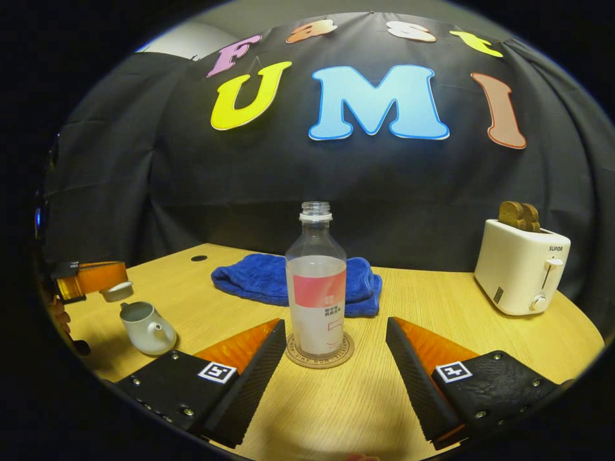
Q: Estimate depth: the wooden table seen at (437, 307).
A: about 0.286 meters
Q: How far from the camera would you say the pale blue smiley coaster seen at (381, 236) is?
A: no pale blue smiley coaster in this image
Q: Report the depth value at the round coaster.
A: about 0.196 meters
